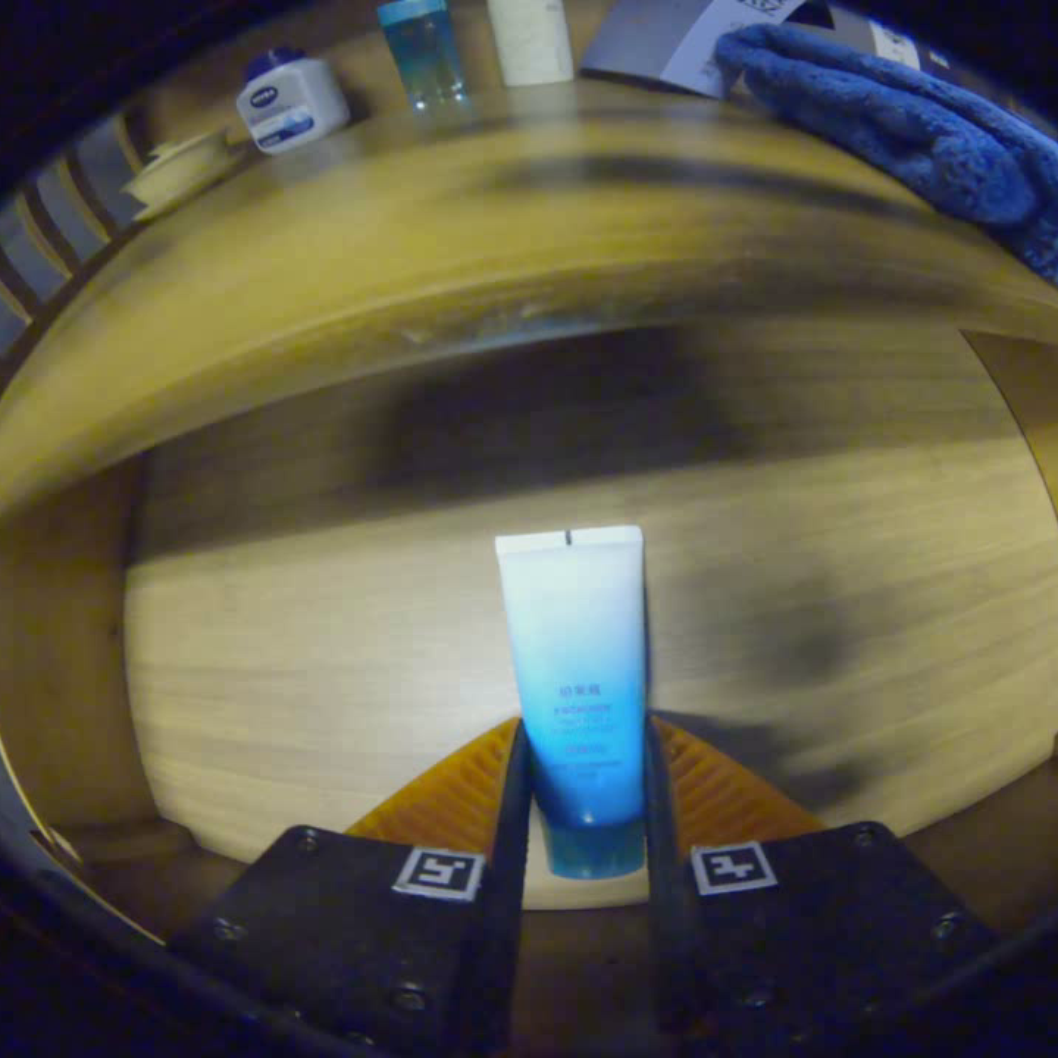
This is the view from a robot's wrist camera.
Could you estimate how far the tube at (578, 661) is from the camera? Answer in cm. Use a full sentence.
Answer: In camera coordinates, the tube at (578, 661) has a depth of 12.8 centimetres.
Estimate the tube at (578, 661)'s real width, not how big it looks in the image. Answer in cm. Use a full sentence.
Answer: Edge to edge, the tube at (578, 661) spans 3.6 centimetres.
